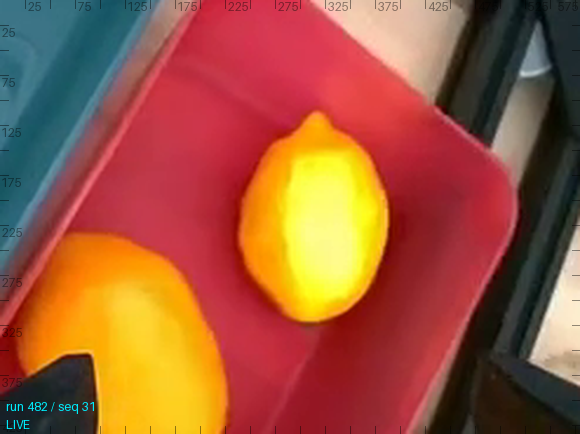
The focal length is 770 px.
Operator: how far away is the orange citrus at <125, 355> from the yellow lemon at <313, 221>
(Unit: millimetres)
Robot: around 77 millimeters
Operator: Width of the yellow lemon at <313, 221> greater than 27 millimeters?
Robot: yes
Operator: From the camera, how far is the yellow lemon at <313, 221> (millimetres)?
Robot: around 250 millimeters
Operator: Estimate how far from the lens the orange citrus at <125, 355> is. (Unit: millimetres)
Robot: around 216 millimeters
